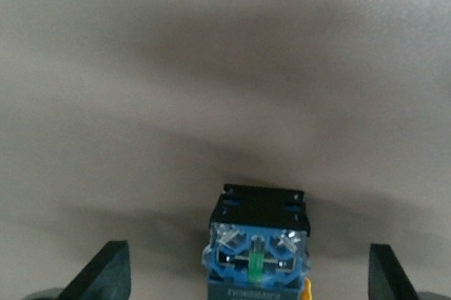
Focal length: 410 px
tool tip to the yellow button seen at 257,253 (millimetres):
26
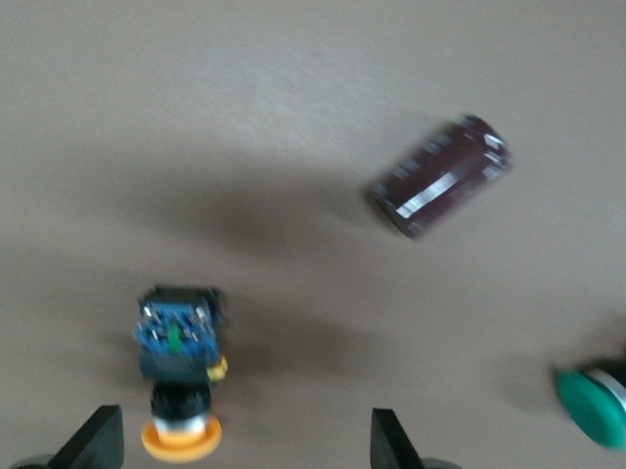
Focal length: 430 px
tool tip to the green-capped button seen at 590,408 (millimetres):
167
